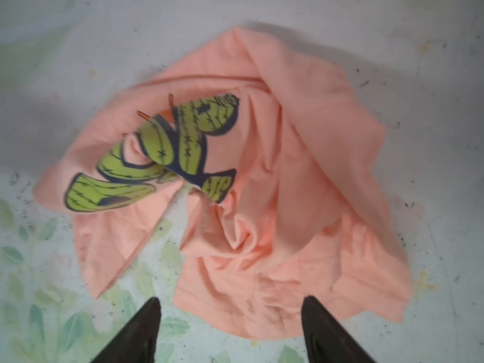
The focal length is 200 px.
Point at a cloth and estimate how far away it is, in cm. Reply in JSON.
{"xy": [260, 127], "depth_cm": 16.5}
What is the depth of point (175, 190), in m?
0.21
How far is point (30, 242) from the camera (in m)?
0.26
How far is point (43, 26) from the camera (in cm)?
25.6
